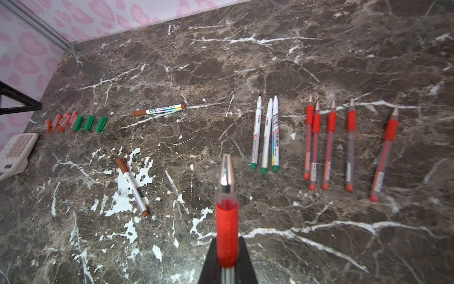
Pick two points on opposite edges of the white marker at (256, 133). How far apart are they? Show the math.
True span: about 12.9 cm
Edge pixels: (253, 169), (260, 96)
Span in pixels = sqrt((260 - 253)^2 + (169 - 96)^2) = 73 px
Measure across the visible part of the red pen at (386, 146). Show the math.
True span: about 13.6 cm
Edge pixels: (373, 202), (397, 106)
Span in pixels = sqrt((397 - 373)^2 + (202 - 106)^2) = 99 px
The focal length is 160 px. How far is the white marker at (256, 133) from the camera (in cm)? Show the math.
Distance from the camera = focal length * true span / span in pixels = 160 * 12.9 / 73 = 28.3 cm
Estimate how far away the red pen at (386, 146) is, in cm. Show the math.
Distance from the camera = focal length * true span / span in pixels = 160 * 13.6 / 99 = 22.0 cm
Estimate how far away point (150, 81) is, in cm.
41.3
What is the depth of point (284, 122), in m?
0.278
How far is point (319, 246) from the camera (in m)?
0.213
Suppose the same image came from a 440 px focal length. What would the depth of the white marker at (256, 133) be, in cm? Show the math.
Distance from the camera = focal length * true span / span in pixels = 440 * 12.9 / 73 = 77.8 cm
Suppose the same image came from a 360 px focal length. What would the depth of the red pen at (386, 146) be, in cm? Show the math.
Distance from the camera = focal length * true span / span in pixels = 360 * 13.6 / 99 = 49.5 cm
